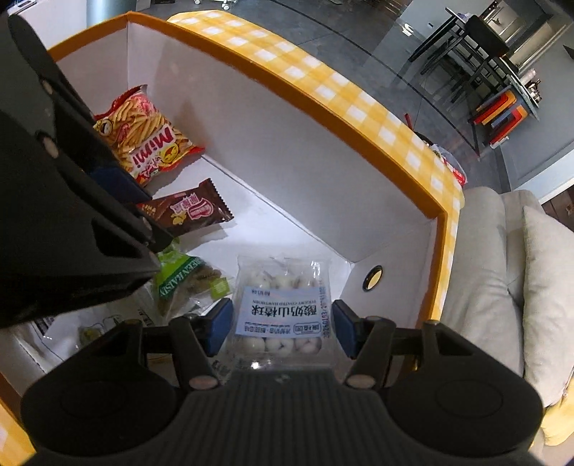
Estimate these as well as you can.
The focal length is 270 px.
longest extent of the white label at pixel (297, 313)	4.5 centimeters
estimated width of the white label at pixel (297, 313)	2.5 centimeters
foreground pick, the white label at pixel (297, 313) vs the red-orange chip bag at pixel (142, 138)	the white label
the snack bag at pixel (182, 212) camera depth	16.1 centimeters
